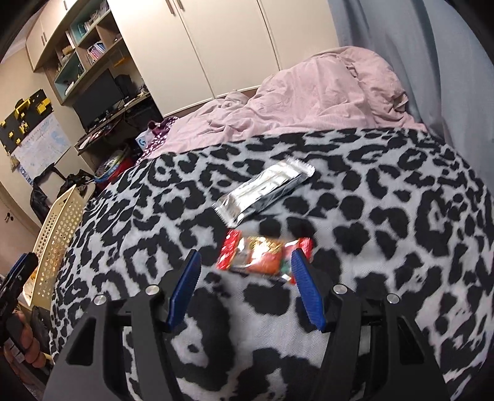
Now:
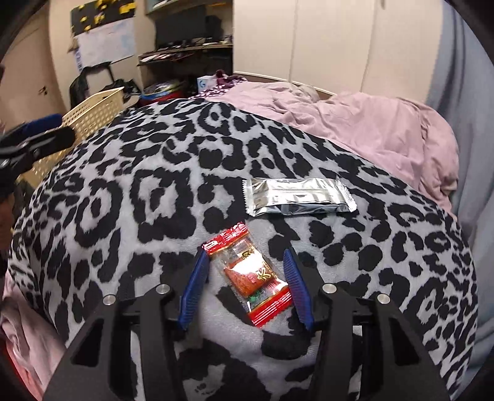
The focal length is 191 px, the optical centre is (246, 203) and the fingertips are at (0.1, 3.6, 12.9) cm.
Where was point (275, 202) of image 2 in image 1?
[246, 205]
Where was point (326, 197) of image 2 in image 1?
[284, 177]
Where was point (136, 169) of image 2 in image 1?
[122, 251]
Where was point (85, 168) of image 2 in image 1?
[81, 272]
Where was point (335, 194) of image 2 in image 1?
[291, 170]
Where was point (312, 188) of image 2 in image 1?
[270, 177]
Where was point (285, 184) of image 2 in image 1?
[246, 187]
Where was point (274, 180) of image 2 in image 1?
[237, 189]
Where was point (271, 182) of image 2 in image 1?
[235, 192]
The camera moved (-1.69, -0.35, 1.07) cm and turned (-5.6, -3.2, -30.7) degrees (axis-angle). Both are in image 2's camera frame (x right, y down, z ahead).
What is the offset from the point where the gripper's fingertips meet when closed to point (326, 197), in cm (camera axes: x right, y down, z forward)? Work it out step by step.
Same point in image 1: (284, 177)
Lens distortion: too large to triangulate
Depth ≈ 15.1 cm
Right of the camera ≈ 6.7 cm
Down from the camera ≈ -0.5 cm
From the fingertips = (right, down, depth) − fingertips = (6.7, -0.5, 15.1) − (0.1, 3.6, 12.9) = (6.6, -4.1, 2.2) cm
If I closed now, would that point be between the fingertips? no
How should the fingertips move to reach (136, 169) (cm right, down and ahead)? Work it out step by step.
Same point in image 1: (122, 251)
Lens distortion: too large to triangulate
Depth ≈ 18.6 cm
Right of the camera ≈ -12.4 cm
Down from the camera ≈ -3.9 cm
From the fingertips = (right, down, depth) − fingertips = (-12.4, -3.9, 18.6) − (0.1, 3.6, 12.9) = (-12.5, -7.5, 5.7) cm
If I closed now, would that point be between the fingertips? no
